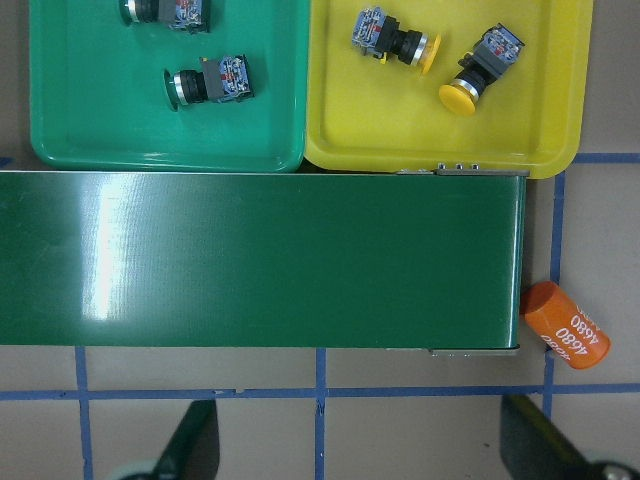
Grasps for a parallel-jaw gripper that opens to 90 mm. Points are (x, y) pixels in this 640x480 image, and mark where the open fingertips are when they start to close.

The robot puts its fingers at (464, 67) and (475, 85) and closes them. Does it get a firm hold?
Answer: No

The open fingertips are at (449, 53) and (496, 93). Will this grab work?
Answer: Yes

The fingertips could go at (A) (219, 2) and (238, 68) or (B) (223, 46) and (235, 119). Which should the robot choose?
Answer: B

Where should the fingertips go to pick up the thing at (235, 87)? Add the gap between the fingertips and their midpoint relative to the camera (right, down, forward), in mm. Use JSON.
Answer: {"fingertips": [[203, 51], [217, 116]], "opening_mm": 61, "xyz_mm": [-104, -148, 437]}

